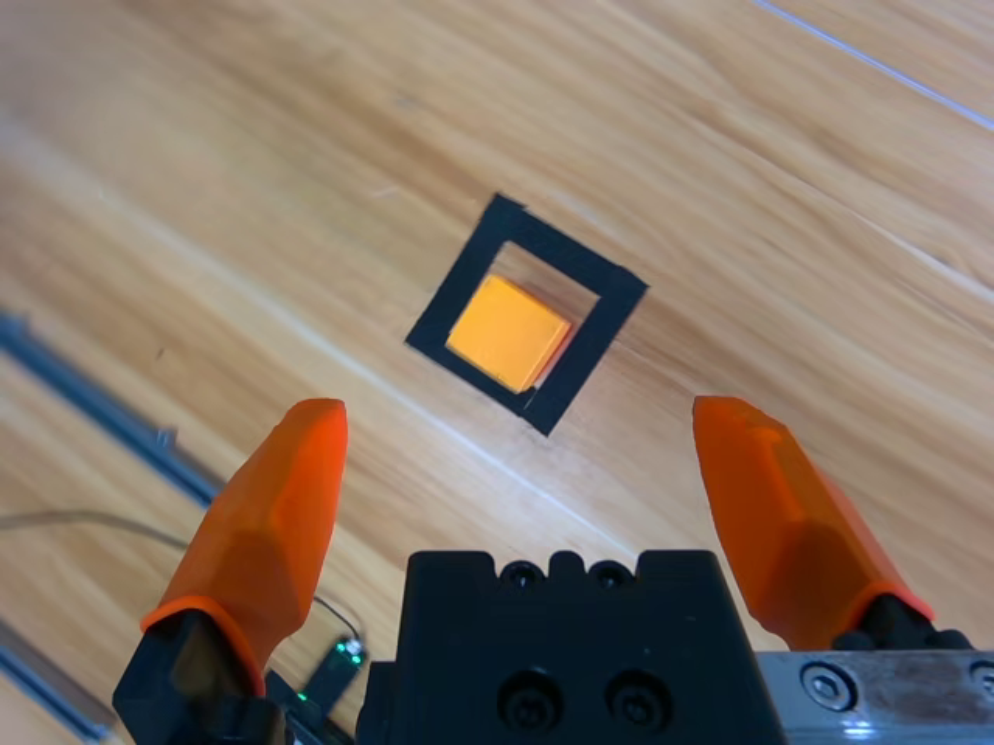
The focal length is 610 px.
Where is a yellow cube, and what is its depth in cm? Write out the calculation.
Location: (508, 334)
Edge pixels: (466, 306), (549, 361)
Size in pixels = sqrt((549 - 466)^2 + (361 - 306)^2) = 100 px
True size ≈ 4.5 cm
Distance = focal length * true size / size in pixels = 610 * 4.5 / 100 = 27.4 cm
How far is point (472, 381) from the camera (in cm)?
35.8
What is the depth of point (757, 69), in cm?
32.0
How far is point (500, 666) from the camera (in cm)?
6.8
